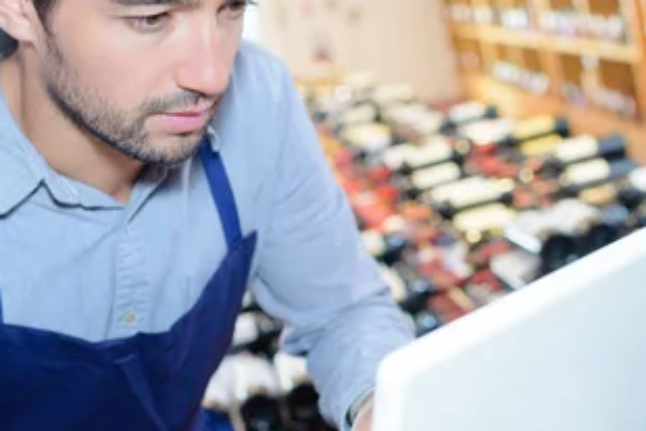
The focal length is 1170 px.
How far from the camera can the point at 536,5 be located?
775cm

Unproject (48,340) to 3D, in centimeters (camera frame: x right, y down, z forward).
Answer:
(-31, 14, 137)

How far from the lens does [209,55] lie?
49.2 inches

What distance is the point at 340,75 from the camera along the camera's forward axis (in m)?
8.64

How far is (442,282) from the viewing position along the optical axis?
3289 millimetres

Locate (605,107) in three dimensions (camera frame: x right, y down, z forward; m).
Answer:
(1.72, -0.66, 7.02)

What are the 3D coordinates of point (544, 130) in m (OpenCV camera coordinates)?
(0.92, -0.35, 4.78)

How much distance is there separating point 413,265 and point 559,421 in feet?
8.85

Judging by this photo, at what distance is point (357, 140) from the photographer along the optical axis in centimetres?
523

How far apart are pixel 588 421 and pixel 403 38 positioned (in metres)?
9.47

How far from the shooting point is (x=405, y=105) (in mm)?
6179

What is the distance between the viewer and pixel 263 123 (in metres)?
1.59

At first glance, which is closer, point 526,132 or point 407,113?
point 526,132

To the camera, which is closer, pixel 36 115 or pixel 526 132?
pixel 36 115

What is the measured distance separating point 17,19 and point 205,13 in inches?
10.2

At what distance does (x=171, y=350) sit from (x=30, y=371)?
18 cm

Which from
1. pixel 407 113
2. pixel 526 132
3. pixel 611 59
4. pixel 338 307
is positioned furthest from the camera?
pixel 611 59

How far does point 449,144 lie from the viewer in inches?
185

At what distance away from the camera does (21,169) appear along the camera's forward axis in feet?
4.50

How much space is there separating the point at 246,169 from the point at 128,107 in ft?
1.02

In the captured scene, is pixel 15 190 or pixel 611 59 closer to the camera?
pixel 15 190

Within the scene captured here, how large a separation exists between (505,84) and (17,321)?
7.90 m

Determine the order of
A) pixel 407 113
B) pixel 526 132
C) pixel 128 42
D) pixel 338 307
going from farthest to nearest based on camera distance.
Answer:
pixel 407 113, pixel 526 132, pixel 338 307, pixel 128 42
